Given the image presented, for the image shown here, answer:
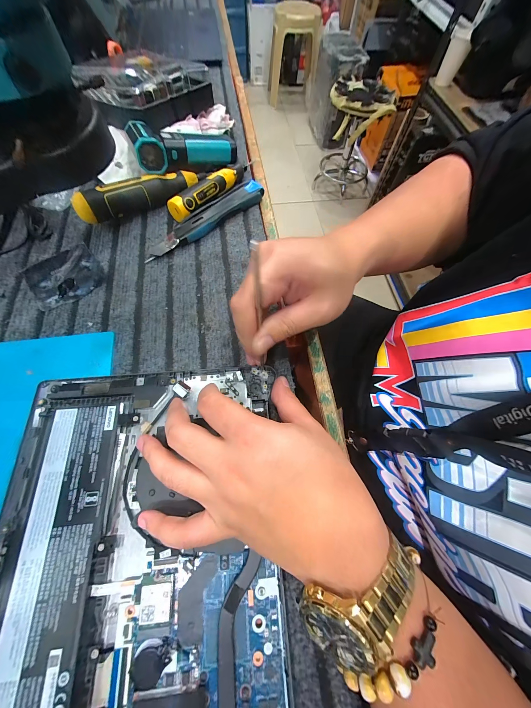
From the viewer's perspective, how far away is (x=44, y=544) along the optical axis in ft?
0.582

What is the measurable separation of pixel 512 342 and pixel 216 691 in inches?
12.76

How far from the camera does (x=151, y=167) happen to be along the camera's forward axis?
1.066ft

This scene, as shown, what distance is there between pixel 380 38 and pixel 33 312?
2.438 meters

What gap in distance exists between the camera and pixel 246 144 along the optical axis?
0.411 metres

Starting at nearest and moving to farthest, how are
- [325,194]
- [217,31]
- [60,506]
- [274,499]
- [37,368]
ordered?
1. [274,499]
2. [60,506]
3. [37,368]
4. [217,31]
5. [325,194]

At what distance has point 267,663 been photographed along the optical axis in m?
0.163

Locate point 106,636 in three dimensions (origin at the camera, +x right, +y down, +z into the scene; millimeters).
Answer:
(-110, 197, 164)

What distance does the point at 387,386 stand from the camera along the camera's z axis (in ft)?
0.962

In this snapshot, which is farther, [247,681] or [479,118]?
[479,118]

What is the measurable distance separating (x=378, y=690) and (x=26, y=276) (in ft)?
1.518

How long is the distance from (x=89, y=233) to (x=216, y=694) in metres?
0.464

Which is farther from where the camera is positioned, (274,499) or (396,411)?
(396,411)

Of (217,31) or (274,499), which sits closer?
(274,499)

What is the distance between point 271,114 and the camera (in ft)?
6.489

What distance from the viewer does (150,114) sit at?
0.349m

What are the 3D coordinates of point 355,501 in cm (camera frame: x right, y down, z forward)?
(5.4, 8.9, 14.2)

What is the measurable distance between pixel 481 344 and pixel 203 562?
28.8 cm

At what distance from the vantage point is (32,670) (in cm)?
15.3

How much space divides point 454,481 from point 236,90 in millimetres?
738

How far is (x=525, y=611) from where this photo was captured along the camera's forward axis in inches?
5.82

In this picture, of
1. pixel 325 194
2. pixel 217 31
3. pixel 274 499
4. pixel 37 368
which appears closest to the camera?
pixel 274 499

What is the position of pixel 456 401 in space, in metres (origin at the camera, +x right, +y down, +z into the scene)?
(0.178, 0.045, 0.221)
